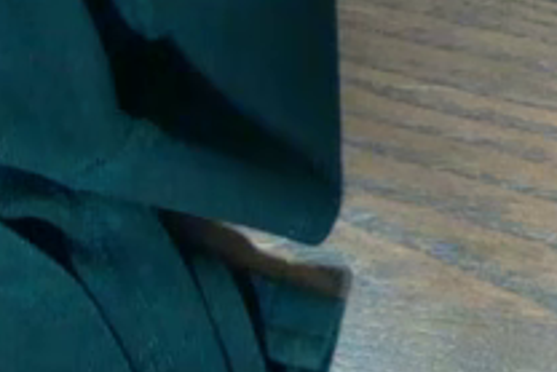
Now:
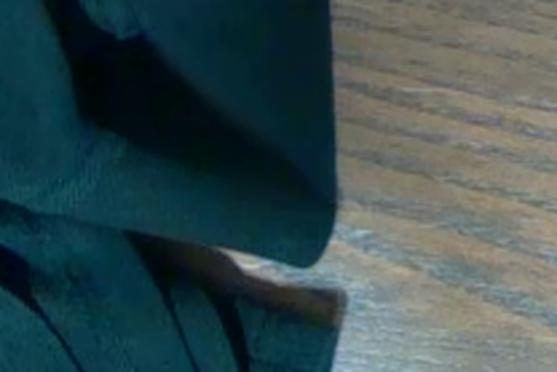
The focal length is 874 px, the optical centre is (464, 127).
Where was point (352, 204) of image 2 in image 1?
[356, 190]
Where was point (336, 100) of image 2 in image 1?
[342, 96]
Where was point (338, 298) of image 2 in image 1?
[344, 275]
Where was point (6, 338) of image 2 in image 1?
[48, 303]
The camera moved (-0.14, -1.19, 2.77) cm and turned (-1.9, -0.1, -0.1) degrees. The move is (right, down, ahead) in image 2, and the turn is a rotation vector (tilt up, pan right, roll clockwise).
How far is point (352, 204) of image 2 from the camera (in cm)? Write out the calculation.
In image 1: (356, 190)
Lens distortion: small
Without the rotation = (356, 190) rotated by (1.9, 0.1, 0.1) degrees = (358, 161)
Shift in y = 161 - 204 = -43 px
Pixels from centre = 161 - 127 = 34 px
Depth = (focal length × move down - pixels from centre × move ahead) / shift = (874 × (-1.19) - 34 × 2.77) / (-43) = (-1040.06 - 94.18) / (-43) = -1134.24 / (-43) = 26.4 cm
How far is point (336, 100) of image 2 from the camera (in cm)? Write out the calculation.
In image 1: (342, 96)
Lens distortion: small
Without the rotation = (342, 96) rotated by (1.9, 0.1, 0.1) degrees = (343, 67)
Shift in y = 67 - 100 = -33 px
Pixels from centre = 67 - 127 = -60 px
Depth = (focal length × move down - pixels from centre × move ahead) / shift = (874 × (-1.19) - (-60) × 2.77) / (-33) = (-1040.06 - (-166.2)) / (-33) = -873.86 / (-33) = 26.5 cm
